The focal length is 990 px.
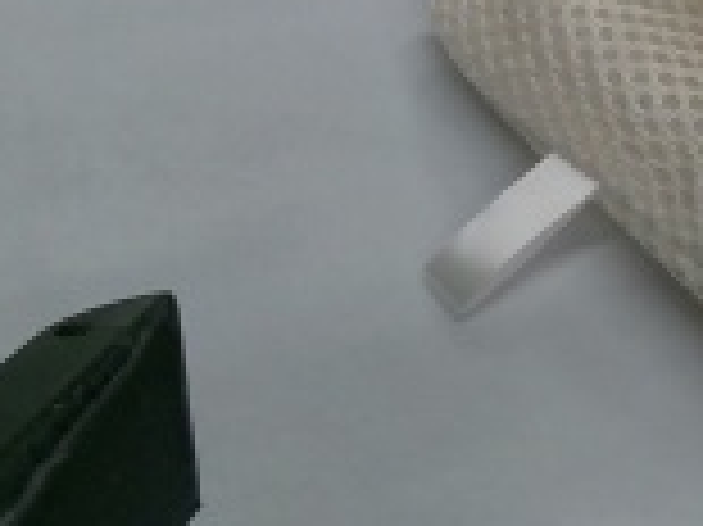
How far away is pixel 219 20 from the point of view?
19.5 centimetres

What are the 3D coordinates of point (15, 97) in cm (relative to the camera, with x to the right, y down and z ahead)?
(-5.9, -3.0, 18.8)

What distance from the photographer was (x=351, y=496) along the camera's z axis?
0.156 metres

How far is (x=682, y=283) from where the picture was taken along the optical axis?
163 millimetres

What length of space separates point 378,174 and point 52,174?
0.056 m

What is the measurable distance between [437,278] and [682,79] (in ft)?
0.176

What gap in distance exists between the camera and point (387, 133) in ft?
0.605

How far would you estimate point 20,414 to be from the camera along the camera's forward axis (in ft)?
0.252

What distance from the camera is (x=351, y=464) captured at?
0.519ft

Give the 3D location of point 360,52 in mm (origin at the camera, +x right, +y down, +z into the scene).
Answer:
(2, -41, 192)

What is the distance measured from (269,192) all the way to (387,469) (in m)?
0.054

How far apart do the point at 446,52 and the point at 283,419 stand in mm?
77

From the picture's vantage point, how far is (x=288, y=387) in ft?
0.538

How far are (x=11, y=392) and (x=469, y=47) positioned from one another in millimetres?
124

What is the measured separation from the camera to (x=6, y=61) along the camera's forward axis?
0.191 m

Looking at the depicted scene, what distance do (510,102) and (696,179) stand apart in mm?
39

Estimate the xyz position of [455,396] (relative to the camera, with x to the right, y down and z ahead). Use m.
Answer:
(0.018, 0.022, 0.163)

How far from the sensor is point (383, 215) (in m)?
0.177
